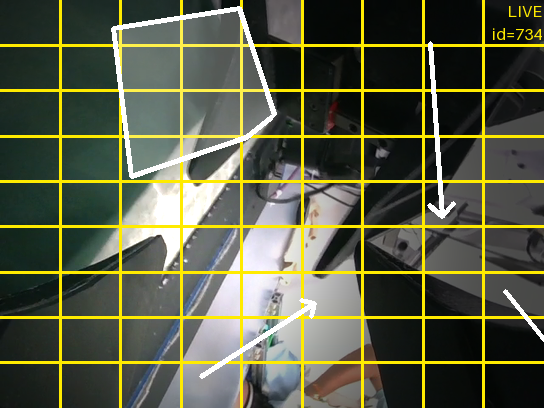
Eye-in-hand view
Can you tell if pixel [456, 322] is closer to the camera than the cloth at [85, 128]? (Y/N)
Y.
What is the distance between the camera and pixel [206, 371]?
Approx. 43.0 centimeters.
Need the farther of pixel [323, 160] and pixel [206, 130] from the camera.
Pixel [323, 160].
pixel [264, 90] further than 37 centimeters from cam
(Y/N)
N.
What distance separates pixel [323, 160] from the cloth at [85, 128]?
Approx. 34.8 centimeters.
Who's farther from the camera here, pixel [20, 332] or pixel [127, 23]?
Pixel [127, 23].
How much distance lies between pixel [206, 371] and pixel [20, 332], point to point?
Approx. 41.3 centimeters.
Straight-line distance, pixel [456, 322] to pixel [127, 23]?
Approx. 17.7 centimeters.
